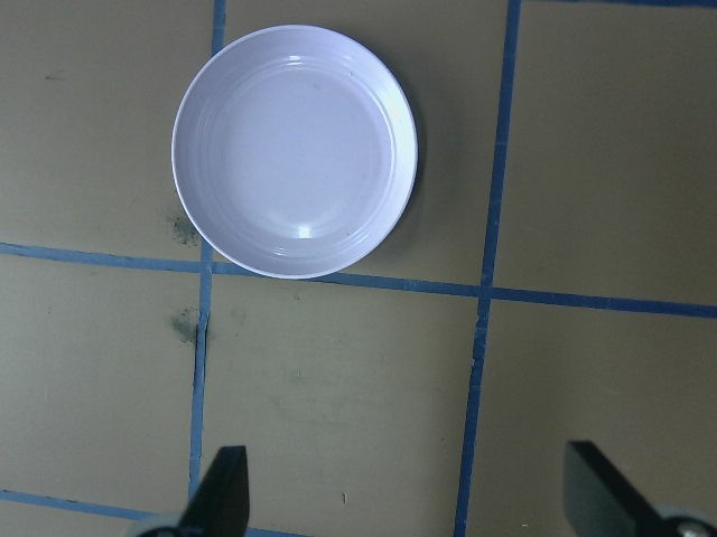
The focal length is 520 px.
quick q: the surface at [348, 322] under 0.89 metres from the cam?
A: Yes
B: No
A: Yes
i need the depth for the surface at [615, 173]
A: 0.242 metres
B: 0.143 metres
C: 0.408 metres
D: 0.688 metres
C: 0.408 metres
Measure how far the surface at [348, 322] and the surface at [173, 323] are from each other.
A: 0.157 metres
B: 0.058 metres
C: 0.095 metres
A: 0.157 metres
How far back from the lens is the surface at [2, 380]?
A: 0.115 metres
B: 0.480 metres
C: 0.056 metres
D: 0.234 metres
B: 0.480 metres
